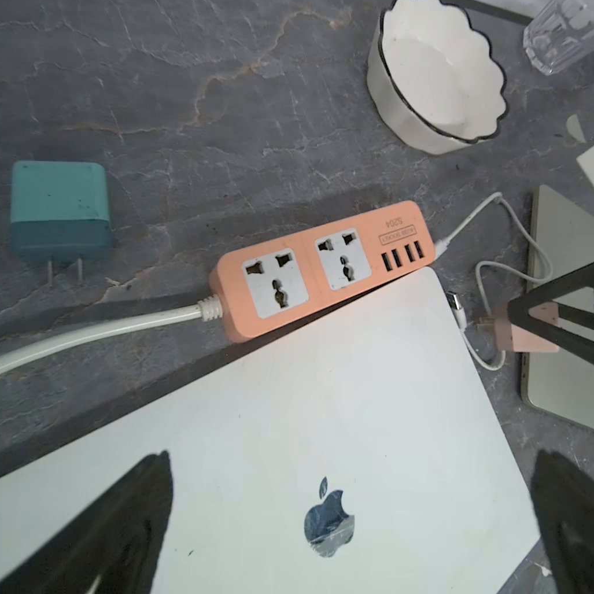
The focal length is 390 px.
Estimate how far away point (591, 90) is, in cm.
53.3
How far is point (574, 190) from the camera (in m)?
0.45
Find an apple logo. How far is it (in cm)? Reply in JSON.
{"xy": [328, 525], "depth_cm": 23.0}
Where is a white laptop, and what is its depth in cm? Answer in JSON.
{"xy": [355, 404], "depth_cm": 25.6}
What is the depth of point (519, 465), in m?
0.32
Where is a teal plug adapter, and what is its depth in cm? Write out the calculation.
Location: (59, 192)
Endpoints: (61, 162), (61, 262)
Span in pixels = 262 − 162 = 100 px
True span ≈ 4.9 cm
Distance from the camera = focal length × true span ÷ span in pixels = 390 × 4.9 ÷ 100 = 19.1 cm
